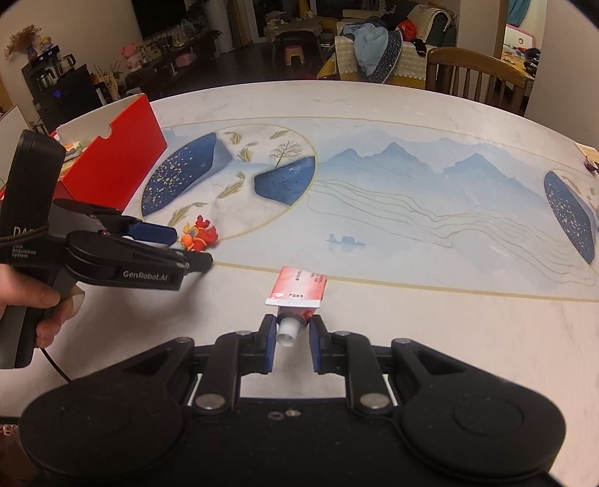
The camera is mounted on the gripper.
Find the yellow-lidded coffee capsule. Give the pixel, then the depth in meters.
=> I can't spot any yellow-lidded coffee capsule.
Locate the box and estimate the distance from the camera (meters).
=> (112, 165), 0.303 m
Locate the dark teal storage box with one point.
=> I can't spot any dark teal storage box.
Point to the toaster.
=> The camera can't see the toaster from here.
Which one is more distant from the lens: point (377, 35) or point (202, 336)?
=> Point (377, 35).
How far back from the lens is point (210, 330)?
=> 0.226 m.
